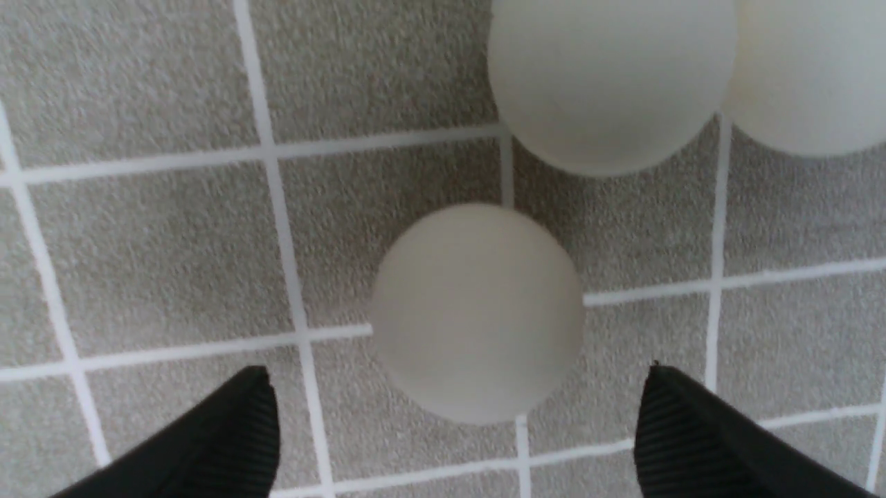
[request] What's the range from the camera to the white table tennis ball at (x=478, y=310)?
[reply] About 10.6 centimetres.
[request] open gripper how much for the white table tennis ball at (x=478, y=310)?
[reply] About 3.9 centimetres.
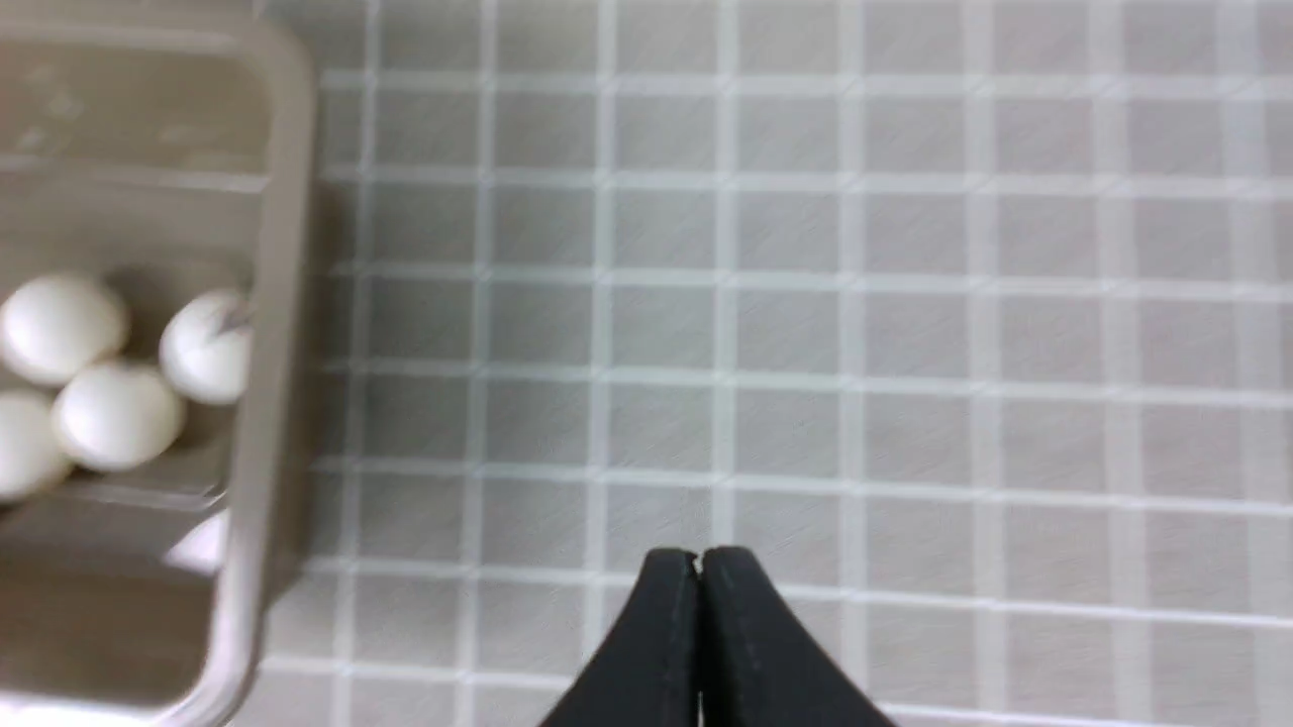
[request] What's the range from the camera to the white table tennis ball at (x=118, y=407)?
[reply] About 32.5 centimetres.
